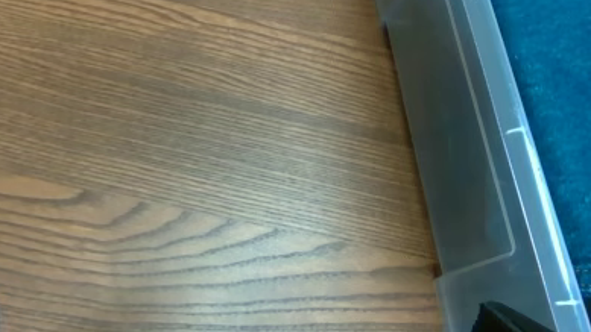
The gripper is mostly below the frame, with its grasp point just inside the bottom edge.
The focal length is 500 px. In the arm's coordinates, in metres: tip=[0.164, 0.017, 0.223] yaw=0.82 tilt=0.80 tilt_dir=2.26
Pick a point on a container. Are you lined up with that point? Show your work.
Container: pixel (505, 259)
Where the gripper would land if lowered vertically: (177, 318)
Gap right in the picture ≈ 0.164 m
Gap up in the picture ≈ 0.030 m
Picture right, in the arm's axes = (cos(yaw), sin(yaw)) = (cos(0.82), sin(0.82)) = (0.682, 0.731)
Picture up, in the arm's axes = (-sin(yaw), cos(yaw)) = (-0.731, 0.682)
Move = gap right × picture right + gap up × picture up = 0.164 × (0.682, 0.731) + 0.030 × (-0.731, 0.682) = (0.090, 0.140) m
New position = tip + move = (0.164, 0.017) + (0.090, 0.140) = (0.254, 0.157) m
Distance to move = √(0.090² + 0.140²) = 0.166 m
Lined up (within 0.02 m)? 0.166 ≥ 0.02, so no
